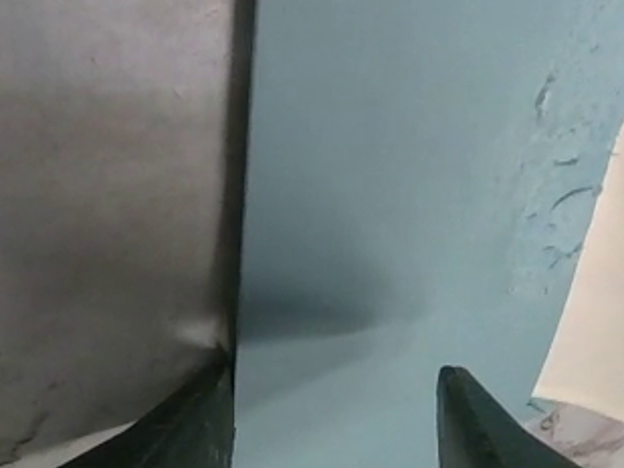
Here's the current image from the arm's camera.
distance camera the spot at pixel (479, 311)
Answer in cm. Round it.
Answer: The z-distance from the camera to the spot at pixel (479, 311) is 18 centimetres.
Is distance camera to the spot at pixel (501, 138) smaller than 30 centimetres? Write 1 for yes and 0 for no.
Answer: 1
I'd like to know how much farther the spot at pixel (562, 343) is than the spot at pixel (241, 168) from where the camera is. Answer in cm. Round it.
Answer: Compared with the spot at pixel (241, 168), the spot at pixel (562, 343) is farther from the lens by 9 centimetres.
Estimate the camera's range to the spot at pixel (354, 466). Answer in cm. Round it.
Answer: Measured from the camera, the spot at pixel (354, 466) is 20 centimetres away.
